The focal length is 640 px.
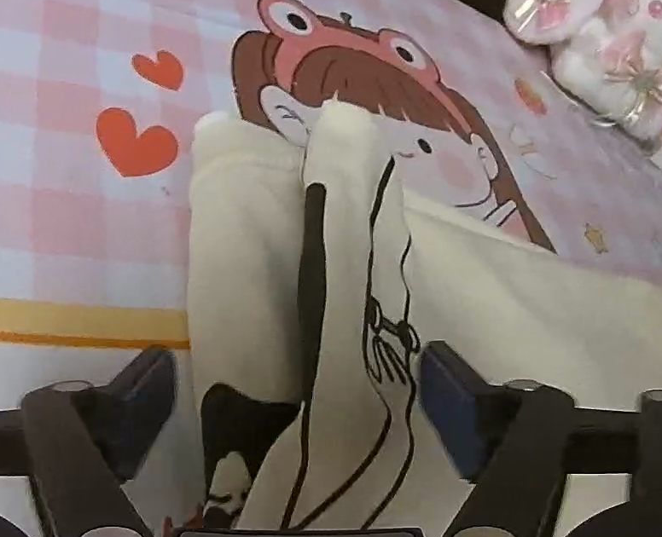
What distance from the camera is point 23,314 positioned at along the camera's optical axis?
0.562ft

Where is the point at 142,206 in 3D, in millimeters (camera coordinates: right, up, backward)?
(-66, 21, -217)

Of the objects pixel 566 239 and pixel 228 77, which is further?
pixel 566 239

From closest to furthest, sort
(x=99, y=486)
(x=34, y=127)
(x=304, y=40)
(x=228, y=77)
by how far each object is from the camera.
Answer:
(x=99, y=486), (x=34, y=127), (x=228, y=77), (x=304, y=40)

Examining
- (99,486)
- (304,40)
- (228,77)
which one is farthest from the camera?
(304,40)

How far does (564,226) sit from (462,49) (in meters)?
0.161

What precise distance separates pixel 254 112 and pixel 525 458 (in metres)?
0.228

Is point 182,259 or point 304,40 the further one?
point 304,40

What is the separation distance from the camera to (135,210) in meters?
0.215

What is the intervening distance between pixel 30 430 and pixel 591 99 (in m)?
0.562

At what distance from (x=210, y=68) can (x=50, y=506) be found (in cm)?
24.3

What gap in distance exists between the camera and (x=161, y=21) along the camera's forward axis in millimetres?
274

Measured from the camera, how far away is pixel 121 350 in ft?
0.608

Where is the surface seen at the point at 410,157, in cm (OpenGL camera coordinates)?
(4.2, 5.8, -33.3)

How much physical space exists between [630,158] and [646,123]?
4.0cm

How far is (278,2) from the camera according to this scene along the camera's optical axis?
342 millimetres

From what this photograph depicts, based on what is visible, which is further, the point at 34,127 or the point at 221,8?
the point at 221,8

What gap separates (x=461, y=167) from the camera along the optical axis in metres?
0.358

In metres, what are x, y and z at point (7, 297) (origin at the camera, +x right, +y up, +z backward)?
(-0.095, -0.010, -0.171)

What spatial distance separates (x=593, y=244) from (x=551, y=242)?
0.187 ft

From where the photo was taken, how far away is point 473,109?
40.8cm

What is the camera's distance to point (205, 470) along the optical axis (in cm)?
16.8

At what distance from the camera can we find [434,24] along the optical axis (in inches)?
17.83
